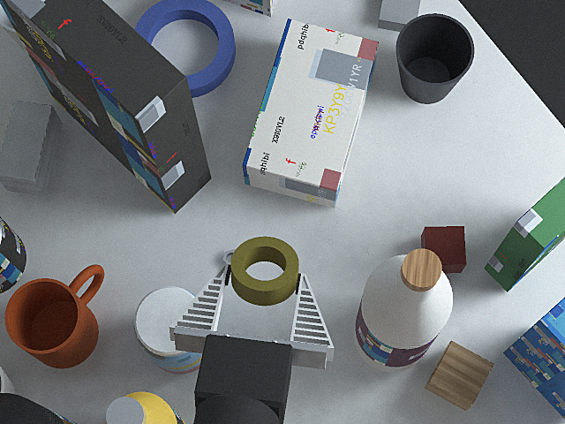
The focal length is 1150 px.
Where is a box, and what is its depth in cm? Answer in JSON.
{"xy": [116, 91], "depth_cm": 93.6}
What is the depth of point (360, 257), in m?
1.181
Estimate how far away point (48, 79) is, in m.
1.146
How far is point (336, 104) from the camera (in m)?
1.157
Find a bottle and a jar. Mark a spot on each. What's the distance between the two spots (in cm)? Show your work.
Bottle: pixel (403, 310), depth ≈ 93.5 cm
Jar: pixel (157, 329), depth ≈ 104.5 cm
Offset across the image ≈ 21.2 cm
Depth offset = 104.5 − 93.5 = 11.0 cm
Distance = √(offset across the image² + depth offset²) = √(21.2² + 11.0²) = 23.9 cm
